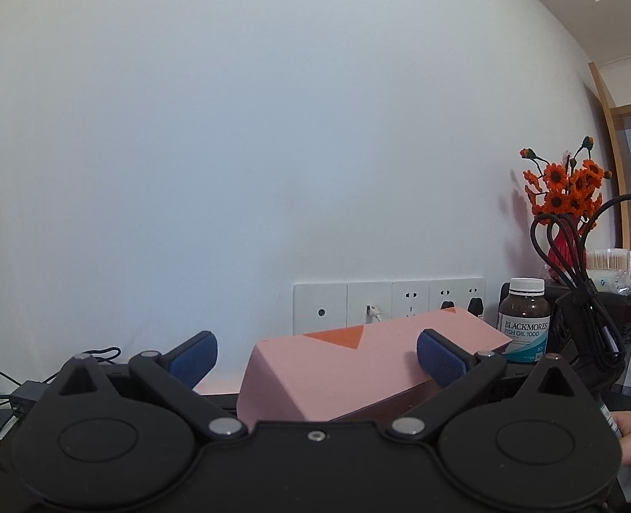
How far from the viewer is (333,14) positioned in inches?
19.36

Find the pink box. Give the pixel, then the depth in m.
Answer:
(358, 373), 0.130 m

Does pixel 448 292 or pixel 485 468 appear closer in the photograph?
pixel 485 468

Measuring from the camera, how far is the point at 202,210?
16.45 inches

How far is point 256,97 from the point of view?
1.456 feet

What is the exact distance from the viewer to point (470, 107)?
609 millimetres

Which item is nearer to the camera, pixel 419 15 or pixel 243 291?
pixel 243 291

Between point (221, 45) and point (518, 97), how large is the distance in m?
0.81

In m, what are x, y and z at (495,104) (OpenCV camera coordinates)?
(0.470, -0.398, 0.648)

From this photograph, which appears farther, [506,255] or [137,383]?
[506,255]

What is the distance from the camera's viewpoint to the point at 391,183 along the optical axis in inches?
20.70

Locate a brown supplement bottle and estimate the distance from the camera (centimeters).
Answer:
(524, 319), 41.3 centimeters

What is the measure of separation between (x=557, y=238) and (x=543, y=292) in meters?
0.22

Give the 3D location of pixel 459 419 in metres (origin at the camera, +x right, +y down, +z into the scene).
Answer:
(0.032, 0.036, 0.058)

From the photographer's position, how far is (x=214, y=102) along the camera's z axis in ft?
1.38

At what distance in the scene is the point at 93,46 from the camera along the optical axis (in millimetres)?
337

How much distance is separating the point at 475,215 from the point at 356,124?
0.32 meters

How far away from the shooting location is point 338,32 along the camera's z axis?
49.4 cm

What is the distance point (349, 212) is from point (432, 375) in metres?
0.39
